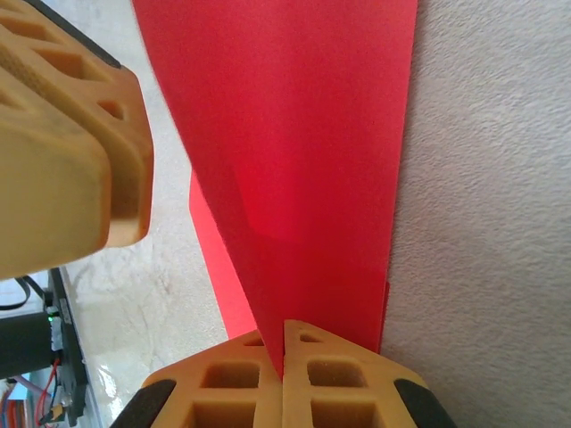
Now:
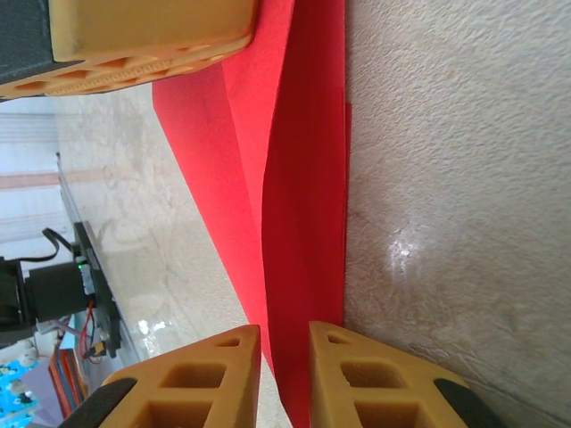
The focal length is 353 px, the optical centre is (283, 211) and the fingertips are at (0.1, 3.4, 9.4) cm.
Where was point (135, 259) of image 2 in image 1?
[114, 315]
